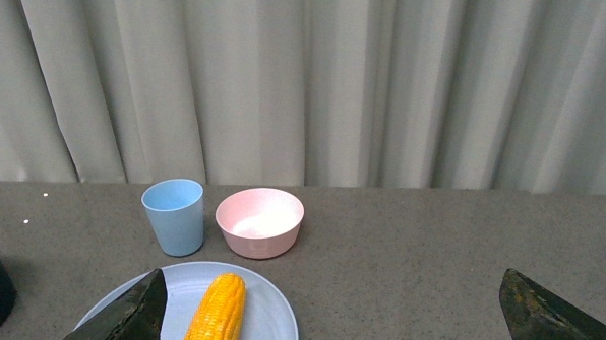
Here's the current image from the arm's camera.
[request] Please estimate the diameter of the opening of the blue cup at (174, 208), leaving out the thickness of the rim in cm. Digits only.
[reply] 7.2
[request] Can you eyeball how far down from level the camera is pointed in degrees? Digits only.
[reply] 28
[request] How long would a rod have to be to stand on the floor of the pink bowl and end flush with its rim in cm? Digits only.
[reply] 4.3
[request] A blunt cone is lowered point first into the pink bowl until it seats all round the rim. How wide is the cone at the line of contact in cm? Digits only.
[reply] 11.4
